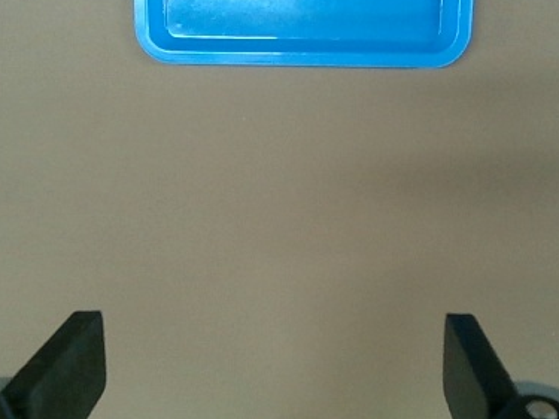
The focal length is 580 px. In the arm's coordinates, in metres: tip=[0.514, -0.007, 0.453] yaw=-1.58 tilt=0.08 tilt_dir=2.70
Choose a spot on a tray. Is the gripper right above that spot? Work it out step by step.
Tray: at (307, 51)
Where the gripper would land: (314, 117)
Offset right in the image: about -0.006 m
Offset up in the image: about 0.071 m
Image right, in the arm's axes = (cos(yaw), sin(yaw)) = (cos(-1.58), sin(-1.58)) = (-0.009, -1.000)
Image up, in the arm's axes = (-sin(yaw), cos(yaw)) = (1.000, -0.009)
Move = offset right * image right + offset up * image up = -0.006 * (-0.009, -1.000) + 0.071 * (1.000, -0.009) = (0.071, 0.005) m
New position = tip + move = (0.514, -0.007) + (0.071, 0.005) = (0.585, -0.002) m
Distance to move = sqrt(0.071^2 + 0.005^2) = 0.071 m
Lined up (within 0.02 m)? 0.071 >= 0.02, so no
